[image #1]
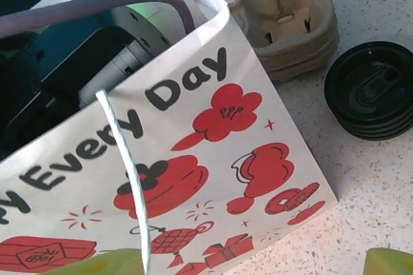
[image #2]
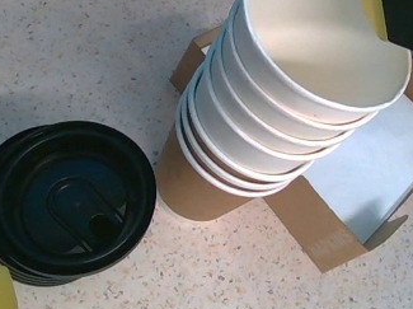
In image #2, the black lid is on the left.
